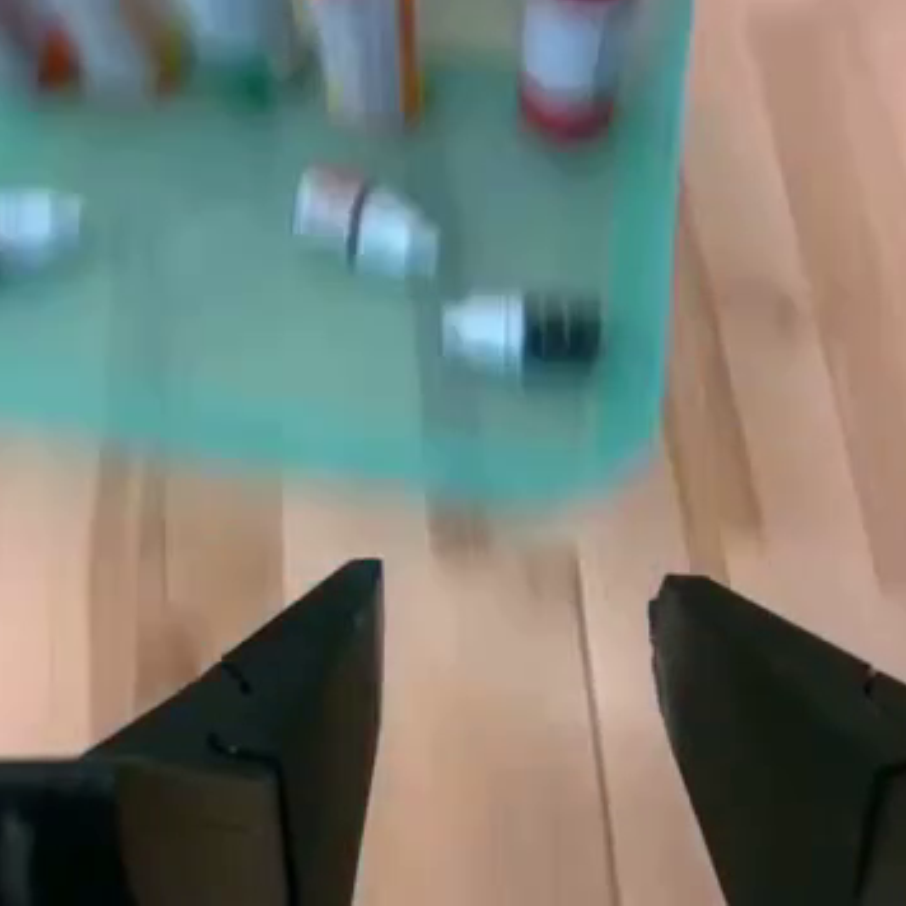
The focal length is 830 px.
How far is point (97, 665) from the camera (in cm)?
24.1
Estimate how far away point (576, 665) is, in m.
0.24
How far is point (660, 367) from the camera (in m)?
0.27
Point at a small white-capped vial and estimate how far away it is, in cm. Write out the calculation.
Position in the image: (357, 220)
Opposite edges: (296, 198), (437, 257)
Size in the image = √((437 - 296)² + (257 - 198)²) = 153 px
Real size ≈ 5.5 cm
Distance = focal length · real size / size in the image = 830 · 5.5 / 153 = 29.8 cm
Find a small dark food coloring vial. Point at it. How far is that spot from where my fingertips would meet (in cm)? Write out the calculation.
Where the fingertips would meet: at (528, 602), depth ≈ 11.0 cm
Small dark food coloring vial: at (515, 332), depth ≈ 26.9 cm
Ahead = object depth - fingertip depth = 26.9 - 11.0 = 15.9 cm
Right of the fingertips ≈ 1.0 cm
Down from the fingertips ≈ -6.0 cm
Straight-line distance = √(ahead² + right² + down²) = √(15.9² + 1.0² + (-6.0)²) = 17.0 cm
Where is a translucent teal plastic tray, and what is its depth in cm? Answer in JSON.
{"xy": [204, 347], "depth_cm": 27.3}
